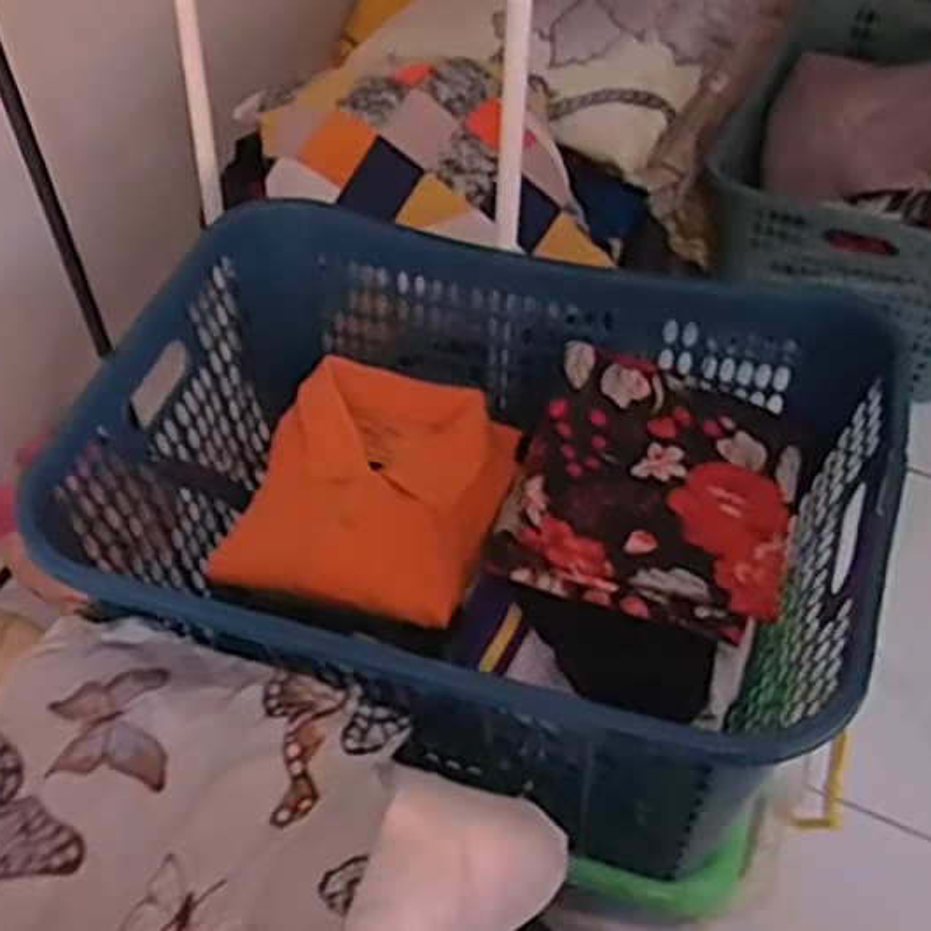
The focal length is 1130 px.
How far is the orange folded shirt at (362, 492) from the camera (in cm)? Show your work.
Endpoints: (271, 439), (507, 495)
True size ~ 21.3 cm
Size in pixels = sqrt((507 - 271)**2 + (495 - 439)**2) = 243 px
Depth = focal length * true size / size in pixels = 1130 * 21.3 / 243 = 99.0 cm
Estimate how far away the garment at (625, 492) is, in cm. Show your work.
Endpoints: (521, 455), (790, 534)
True size ~ 21.8 cm
Size in pixels = sqrt((790 - 521)**2 + (534 - 455)**2) = 280 px
Depth = focal length * true size / size in pixels = 1130 * 21.8 / 280 = 88.0 cm
